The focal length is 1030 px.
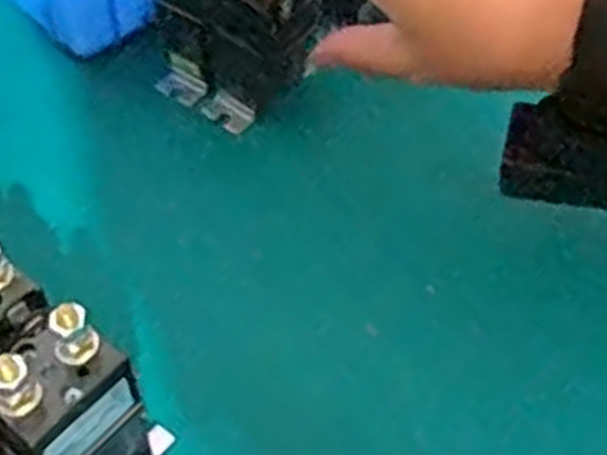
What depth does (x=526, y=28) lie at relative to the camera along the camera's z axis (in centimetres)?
34.2

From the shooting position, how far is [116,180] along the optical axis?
1.403 feet

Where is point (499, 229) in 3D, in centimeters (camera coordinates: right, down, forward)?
(7.4, 0.0, 39.3)

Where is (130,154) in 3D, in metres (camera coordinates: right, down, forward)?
(-0.073, -0.031, 0.436)

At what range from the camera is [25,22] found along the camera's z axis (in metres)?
0.494

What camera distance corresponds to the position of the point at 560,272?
0.386 m

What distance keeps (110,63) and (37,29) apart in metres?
0.046

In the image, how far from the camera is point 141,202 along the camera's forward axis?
0.419 meters

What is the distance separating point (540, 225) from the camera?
0.394 m

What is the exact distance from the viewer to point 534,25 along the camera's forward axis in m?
0.342

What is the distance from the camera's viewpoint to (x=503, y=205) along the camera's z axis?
1.299 feet

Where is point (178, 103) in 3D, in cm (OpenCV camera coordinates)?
(-5.6, -5.6, 45.6)

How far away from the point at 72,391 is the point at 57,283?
0.107 meters

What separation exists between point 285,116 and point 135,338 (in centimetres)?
11.3

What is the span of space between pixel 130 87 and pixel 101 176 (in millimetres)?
54

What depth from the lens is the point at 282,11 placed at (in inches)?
15.87
